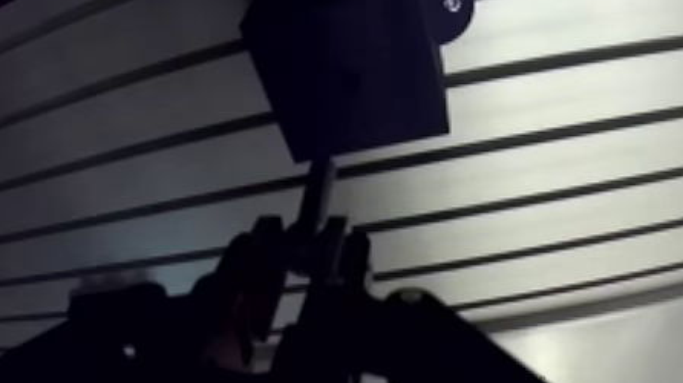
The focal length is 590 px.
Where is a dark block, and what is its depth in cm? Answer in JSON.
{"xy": [345, 52], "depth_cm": 23.8}
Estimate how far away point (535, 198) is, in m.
0.39
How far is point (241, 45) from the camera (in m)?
0.31
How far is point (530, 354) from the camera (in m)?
0.48
